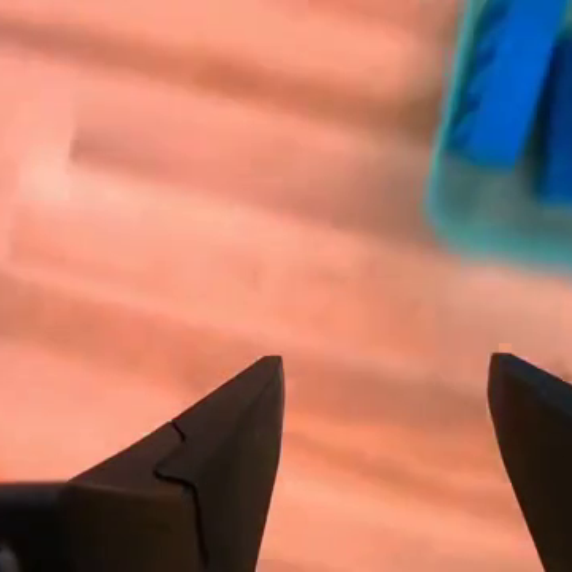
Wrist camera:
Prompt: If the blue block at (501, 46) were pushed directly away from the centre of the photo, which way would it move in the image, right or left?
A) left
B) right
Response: B) right

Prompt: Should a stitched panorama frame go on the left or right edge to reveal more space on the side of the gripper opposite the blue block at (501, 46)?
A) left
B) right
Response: A) left

